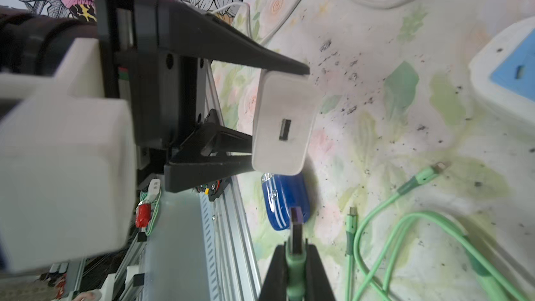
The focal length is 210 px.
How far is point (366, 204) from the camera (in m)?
0.198
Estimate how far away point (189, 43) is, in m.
0.104
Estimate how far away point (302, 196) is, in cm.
23.2
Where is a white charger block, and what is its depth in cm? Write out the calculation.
Position in the image: (288, 104)
Edge pixels: (277, 174), (292, 74)
Apparent size = sqrt((292 - 277)**2 + (174 - 74)**2) = 101 px
True size ~ 5.5 cm
Depth = focal length * true size / apparent size = 210 * 5.5 / 101 = 11.4 cm
